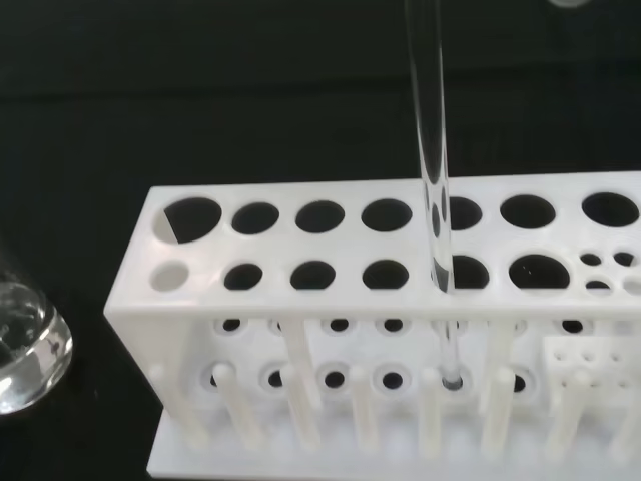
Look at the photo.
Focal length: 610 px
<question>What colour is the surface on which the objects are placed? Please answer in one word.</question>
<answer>Black</answer>
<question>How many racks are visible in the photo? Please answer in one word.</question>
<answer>One</answer>
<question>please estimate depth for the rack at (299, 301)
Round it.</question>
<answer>23 centimeters or so.</answer>
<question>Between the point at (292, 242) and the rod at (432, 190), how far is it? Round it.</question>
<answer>I get 8 centimeters.</answer>
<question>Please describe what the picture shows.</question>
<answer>The picture shows a white plastic rack with round holes holding a clear glass tube, with part of a clear glass vessel at the left edge, all against a black surface.</answer>
